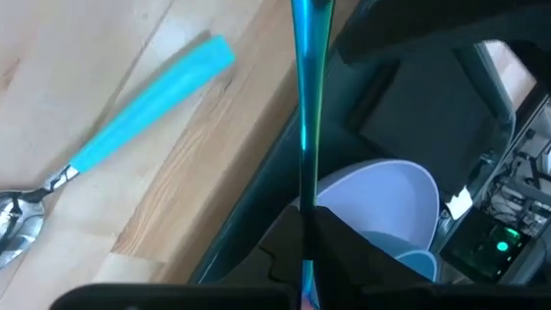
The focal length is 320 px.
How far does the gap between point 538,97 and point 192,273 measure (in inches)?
19.65

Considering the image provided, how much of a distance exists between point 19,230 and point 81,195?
3.4 cm

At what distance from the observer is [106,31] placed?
0.17 metres

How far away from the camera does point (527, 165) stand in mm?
2720

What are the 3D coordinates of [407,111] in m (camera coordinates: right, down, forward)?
(0.130, -0.043, 0.316)

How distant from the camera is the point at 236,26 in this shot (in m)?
0.20

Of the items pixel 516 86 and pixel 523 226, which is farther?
pixel 523 226

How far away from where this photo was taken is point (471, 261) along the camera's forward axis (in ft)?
7.65

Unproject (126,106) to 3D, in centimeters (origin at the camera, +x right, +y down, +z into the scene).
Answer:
(-8.6, -2.8, 18.5)

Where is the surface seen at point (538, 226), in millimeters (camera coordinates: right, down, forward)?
(1900, 514, 2270)

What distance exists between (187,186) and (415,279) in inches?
7.45

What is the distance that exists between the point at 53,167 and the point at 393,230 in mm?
345

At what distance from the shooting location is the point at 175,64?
190mm

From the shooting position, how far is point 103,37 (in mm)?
167

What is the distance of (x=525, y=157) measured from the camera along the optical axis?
2.68 m

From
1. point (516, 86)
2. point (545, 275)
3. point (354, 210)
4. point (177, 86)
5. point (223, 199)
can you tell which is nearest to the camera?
point (177, 86)

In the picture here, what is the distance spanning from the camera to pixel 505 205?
258.9 centimetres

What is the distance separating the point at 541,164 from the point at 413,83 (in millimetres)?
3121

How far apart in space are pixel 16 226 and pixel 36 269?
0.04 meters

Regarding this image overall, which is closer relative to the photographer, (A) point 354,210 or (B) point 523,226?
(A) point 354,210

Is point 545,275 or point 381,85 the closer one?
point 381,85

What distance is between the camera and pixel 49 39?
0.15m

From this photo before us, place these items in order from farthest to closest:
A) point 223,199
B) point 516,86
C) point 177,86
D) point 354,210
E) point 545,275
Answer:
1. point 545,275
2. point 516,86
3. point 354,210
4. point 223,199
5. point 177,86
